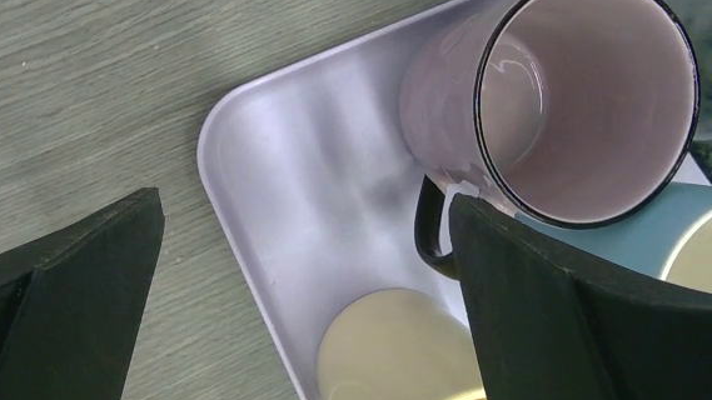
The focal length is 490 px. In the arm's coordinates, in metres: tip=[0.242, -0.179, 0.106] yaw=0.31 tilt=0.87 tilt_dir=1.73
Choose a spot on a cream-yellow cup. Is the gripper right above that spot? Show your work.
Cream-yellow cup: pixel (399, 378)
Going straight down, the gripper lands at: (273, 176)
Gap right in the picture ~ 0.040 m
Gap up in the picture ~ -0.069 m
Picture right, in the arm's axes = (cos(yaw), sin(yaw)) = (cos(0.31), sin(0.31)) = (0.952, 0.305)
Picture up, in the arm's axes = (-sin(yaw), cos(yaw)) = (-0.305, 0.952)
Move = gap right * picture right + gap up * picture up = 0.040 * (0.952, 0.305) + (-0.069) * (-0.305, 0.952) = (0.059, -0.053) m
Goal = tip + move = (0.242, -0.179) + (0.059, -0.053) = (0.301, -0.232) m
Distance to move = sqrt(0.059**2 + (-0.053)**2) = 0.079 m
Lined up (within 0.02 m)? 0.079 >= 0.02, so no
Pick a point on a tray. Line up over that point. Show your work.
Tray: pixel (309, 174)
Going straight down, the gripper lands at: (273, 176)
Gap right in the picture ~ 0.017 m
Gap up in the picture ~ 0.001 m
Picture right, in the arm's axes = (cos(yaw), sin(yaw)) = (cos(0.31), sin(0.31)) = (0.952, 0.305)
Picture up, in the arm's axes = (-sin(yaw), cos(yaw)) = (-0.305, 0.952)
Move = gap right * picture right + gap up * picture up = 0.017 * (0.952, 0.305) + 0.001 * (-0.305, 0.952) = (0.016, 0.006) m
Goal = tip + move = (0.242, -0.179) + (0.016, 0.006) = (0.258, -0.173) m
Distance to move = sqrt(0.016**2 + 0.006**2) = 0.017 m
Lined up before moving (within 0.02 m)? 0.017 < 0.02, so yes
